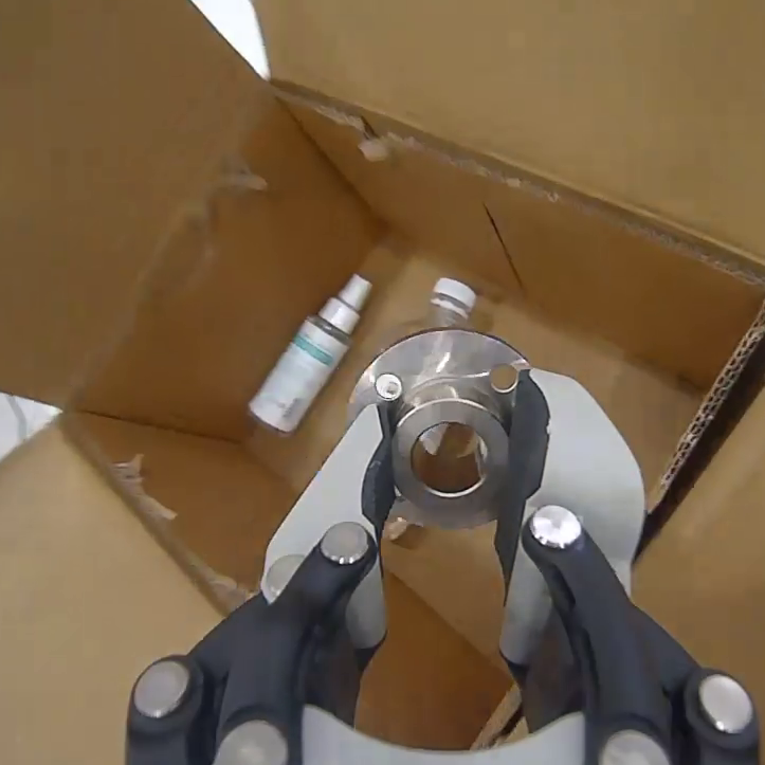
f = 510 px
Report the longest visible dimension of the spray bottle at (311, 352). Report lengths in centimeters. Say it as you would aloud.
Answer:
Fourteen centimetres.
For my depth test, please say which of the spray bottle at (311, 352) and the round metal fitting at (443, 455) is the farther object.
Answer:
The spray bottle.
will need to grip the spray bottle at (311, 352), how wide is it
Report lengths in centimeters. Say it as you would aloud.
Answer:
Four centimetres.
